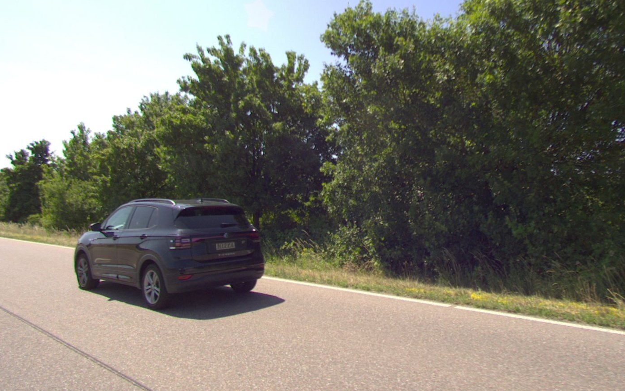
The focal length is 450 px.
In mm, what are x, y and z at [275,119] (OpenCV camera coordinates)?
(-1211, -2503, 15310)

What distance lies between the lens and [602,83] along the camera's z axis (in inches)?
325

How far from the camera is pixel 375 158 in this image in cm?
1085

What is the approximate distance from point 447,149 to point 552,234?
257 centimetres

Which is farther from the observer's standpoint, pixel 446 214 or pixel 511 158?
pixel 446 214

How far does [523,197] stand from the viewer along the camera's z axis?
869 centimetres

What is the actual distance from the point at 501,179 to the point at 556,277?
2.18 metres

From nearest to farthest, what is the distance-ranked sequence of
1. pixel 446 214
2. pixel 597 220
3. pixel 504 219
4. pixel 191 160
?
pixel 597 220 → pixel 504 219 → pixel 446 214 → pixel 191 160

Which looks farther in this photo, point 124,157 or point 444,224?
point 124,157

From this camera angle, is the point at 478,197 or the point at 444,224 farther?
the point at 478,197

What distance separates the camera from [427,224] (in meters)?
10.8

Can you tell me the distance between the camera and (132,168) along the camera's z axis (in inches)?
992

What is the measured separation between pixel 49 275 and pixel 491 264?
385 inches

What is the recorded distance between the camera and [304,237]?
5.08 meters

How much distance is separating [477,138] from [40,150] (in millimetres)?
39737

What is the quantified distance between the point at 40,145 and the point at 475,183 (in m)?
39.9

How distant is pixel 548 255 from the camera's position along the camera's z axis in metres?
8.35

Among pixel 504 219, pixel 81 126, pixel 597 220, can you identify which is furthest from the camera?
pixel 81 126

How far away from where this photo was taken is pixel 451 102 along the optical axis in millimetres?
9273

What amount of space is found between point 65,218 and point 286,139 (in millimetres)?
19449

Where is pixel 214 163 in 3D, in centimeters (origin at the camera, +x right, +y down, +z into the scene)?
(-322, -104, 1501)

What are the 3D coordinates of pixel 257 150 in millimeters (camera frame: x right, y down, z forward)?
(-2051, -1662, 16931)

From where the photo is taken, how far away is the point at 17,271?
36.0 ft
